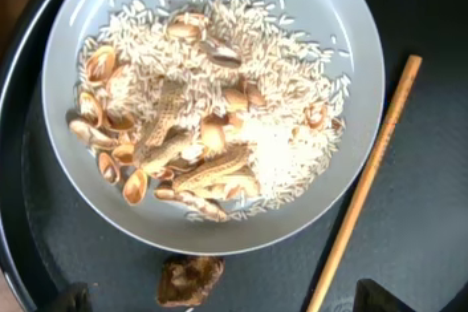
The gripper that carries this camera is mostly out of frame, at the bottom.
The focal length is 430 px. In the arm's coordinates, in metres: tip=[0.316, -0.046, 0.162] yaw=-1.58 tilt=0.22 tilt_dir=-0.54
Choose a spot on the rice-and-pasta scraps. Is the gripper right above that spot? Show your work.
Rice-and-pasta scraps: at (199, 124)
Where the gripper would land: (194, 144)
Error right in the image ≈ 0.003 m
Error up in the image ≈ 0.011 m
Image right, in the arm's axes = (cos(yaw), sin(yaw)) = (cos(-1.58), sin(-1.58)) = (-0.009, -1.000)
Image up, in the arm's axes = (-sin(yaw), cos(yaw)) = (1.000, -0.009)
Move = error right · image right + error up · image up = 0.003 · (-0.009, -1.000) + 0.011 · (1.000, -0.009) = (0.011, -0.003) m
Target = tip + move = (0.316, -0.046) + (0.011, -0.003) = (0.327, -0.049) m
Length of the move = √(0.011² + (-0.003)²) = 0.011 m
Lined up (within 0.02 m)? 0.011 < 0.02, so yes
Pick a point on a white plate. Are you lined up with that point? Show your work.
White plate: at (338, 17)
Where the gripper would land: (194, 144)
Error right in the image ≈ 0.082 m
Error up in the image ≈ 0.067 m
Image right, in the arm's axes = (cos(yaw), sin(yaw)) = (cos(-1.58), sin(-1.58)) = (-0.009, -1.000)
Image up, in the arm's axes = (-sin(yaw), cos(yaw)) = (1.000, -0.009)
Move = error right · image right + error up · image up = 0.082 · (-0.009, -1.000) + 0.067 · (1.000, -0.009) = (0.066, -0.083) m
Target = tip + move = (0.316, -0.046) + (0.066, -0.083) = (0.382, -0.129) m
Length of the move = √(0.066² + (-0.083)²) = 0.106 m
Lined up (within 0.02 m)? 0.106 ≥ 0.02, so no
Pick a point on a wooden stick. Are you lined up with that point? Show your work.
Wooden stick: at (358, 203)
Where the gripper would land: (194, 144)
Error right in the image ≈ 0.106 m
Error up in the image ≈ -0.047 m
Image right, in the arm's axes = (cos(yaw), sin(yaw)) = (cos(-1.58), sin(-1.58)) = (-0.009, -1.000)
Image up, in the arm's axes = (-sin(yaw), cos(yaw)) = (1.000, -0.009)
Move = error right · image right + error up · image up = 0.106 · (-0.009, -1.000) + (-0.047) · (1.000, -0.009) = (-0.048, -0.106) m
Target = tip + move = (0.316, -0.046) + (-0.048, -0.106) = (0.268, -0.152) m
Length of the move = √((-0.048)² + (-0.106)²) = 0.116 m
Lined up (within 0.02 m)? 0.116 ≥ 0.02, so no
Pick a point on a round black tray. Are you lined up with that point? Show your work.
Round black tray: at (464, 110)
Where the gripper would land: (194, 144)
Error right in the image ≈ 0.175 m
Error up in the image ≈ 0.012 m
Image right, in the arm's axes = (cos(yaw), sin(yaw)) = (cos(-1.58), sin(-1.58)) = (-0.009, -1.000)
Image up, in the arm's axes = (-sin(yaw), cos(yaw)) = (1.000, -0.009)
Move = error right · image right + error up · image up = 0.175 · (-0.009, -1.000) + 0.012 · (1.000, -0.009) = (0.010, -0.175) m
Target = tip + move = (0.316, -0.046) + (0.010, -0.175) = (0.326, -0.221) m
Length of the move = √(0.010² + (-0.175)²) = 0.175 m
Lined up (within 0.02 m)? 0.175 ≥ 0.02, so no
